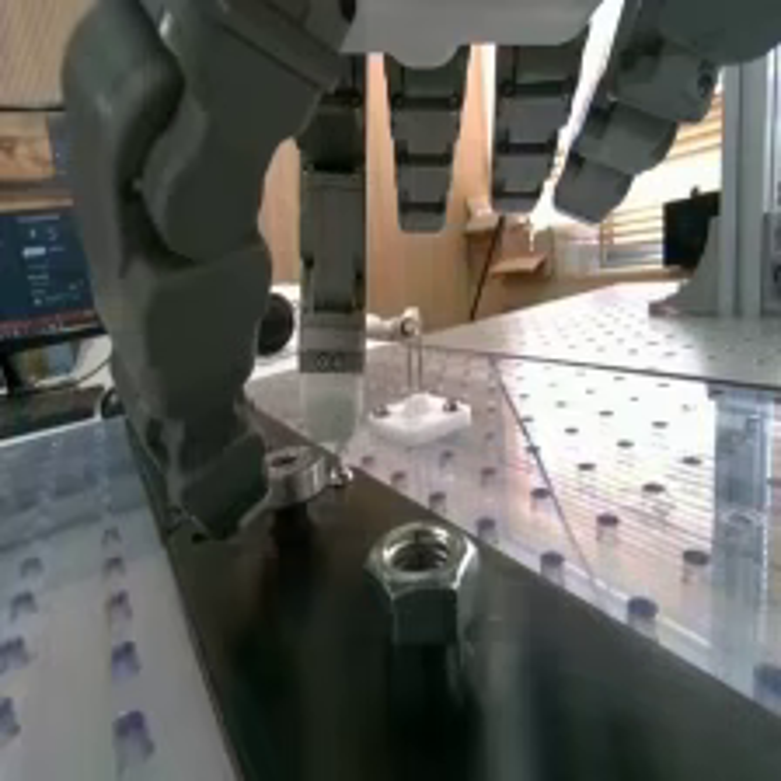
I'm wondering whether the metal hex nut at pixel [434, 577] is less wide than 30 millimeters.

yes

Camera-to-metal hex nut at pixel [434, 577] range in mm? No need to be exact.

80 millimeters

